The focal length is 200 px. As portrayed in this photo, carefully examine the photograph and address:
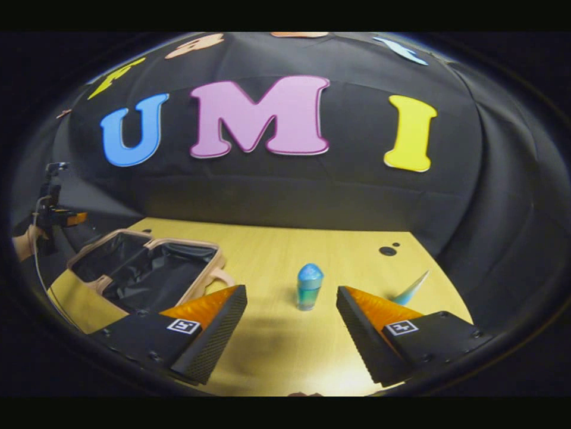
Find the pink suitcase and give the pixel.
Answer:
(187, 243)

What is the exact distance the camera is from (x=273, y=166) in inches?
19.06

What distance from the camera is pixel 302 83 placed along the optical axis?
356mm

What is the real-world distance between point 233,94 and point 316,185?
36.2 cm

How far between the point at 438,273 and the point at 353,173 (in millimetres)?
400

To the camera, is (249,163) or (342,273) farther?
(249,163)

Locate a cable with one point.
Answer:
(39,267)

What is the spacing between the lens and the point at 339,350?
0.215 metres

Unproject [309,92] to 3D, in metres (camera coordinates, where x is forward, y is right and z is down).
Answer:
(0.369, 0.057, -0.338)

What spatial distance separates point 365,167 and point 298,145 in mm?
192

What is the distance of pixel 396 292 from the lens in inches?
12.99

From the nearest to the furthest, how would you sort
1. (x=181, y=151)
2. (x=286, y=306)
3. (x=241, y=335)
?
(x=241, y=335) → (x=286, y=306) → (x=181, y=151)

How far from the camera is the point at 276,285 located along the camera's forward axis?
382mm

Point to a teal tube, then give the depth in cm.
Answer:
[411,289], 26.8 cm

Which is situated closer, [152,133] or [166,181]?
[152,133]

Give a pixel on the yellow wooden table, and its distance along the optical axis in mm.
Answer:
(276, 256), 489 mm

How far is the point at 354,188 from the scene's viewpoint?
1.654ft

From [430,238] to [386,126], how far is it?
506 mm

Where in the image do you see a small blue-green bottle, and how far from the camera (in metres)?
[310, 287], 0.263 metres

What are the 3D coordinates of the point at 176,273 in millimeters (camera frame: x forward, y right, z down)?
(386, -268, 162)

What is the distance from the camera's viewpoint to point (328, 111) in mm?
394

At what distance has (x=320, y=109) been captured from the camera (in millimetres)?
392
